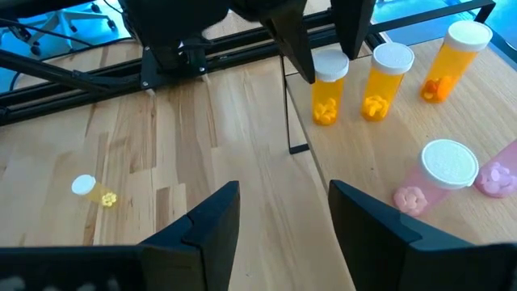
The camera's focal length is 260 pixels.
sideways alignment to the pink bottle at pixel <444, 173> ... 8.0 cm right
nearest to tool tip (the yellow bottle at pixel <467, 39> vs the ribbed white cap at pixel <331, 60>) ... the ribbed white cap
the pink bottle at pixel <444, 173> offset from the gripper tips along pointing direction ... 2.1 cm
